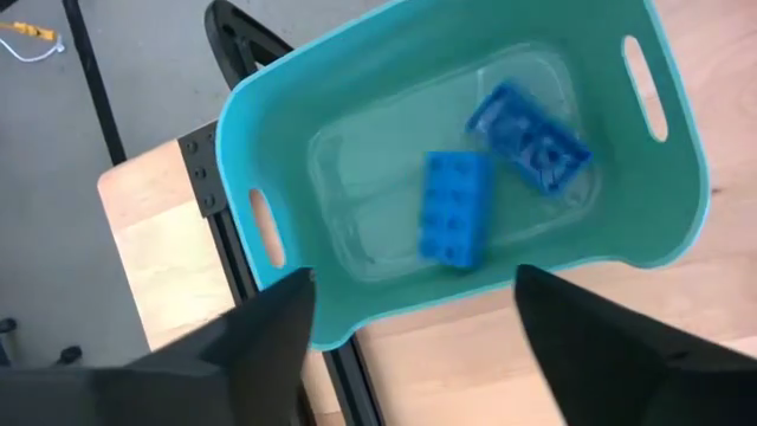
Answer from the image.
I'm trying to aim at the blue studded plastic brick located at 458,170 — tell me the sideways and up/down shift. (Unit: cm)
3 cm to the right and 1 cm up.

The blue studded plastic brick located at 458,170 — how far ahead of the fingertips along the approach axis? (Unit: cm)
12 cm.

